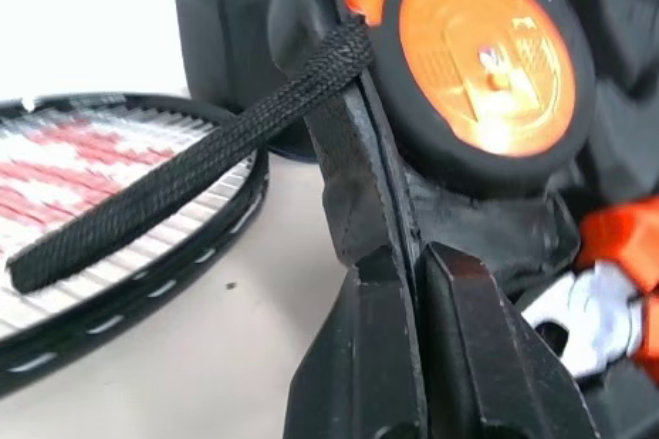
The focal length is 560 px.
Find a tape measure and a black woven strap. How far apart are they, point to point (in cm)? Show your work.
Tape measure: at (485, 68), depth ≈ 11.5 cm
Black woven strap: at (122, 218), depth ≈ 8.6 cm
Offset across the image ≈ 6.9 cm
Depth offset = 11.5 - 8.6 = 2.9 cm
Total distance = √(offset across the image² + depth offset²) = √(6.9² + 2.9²) = 7.5 cm
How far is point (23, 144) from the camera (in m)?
0.35
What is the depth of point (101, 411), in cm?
17.6
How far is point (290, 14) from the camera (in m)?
0.11
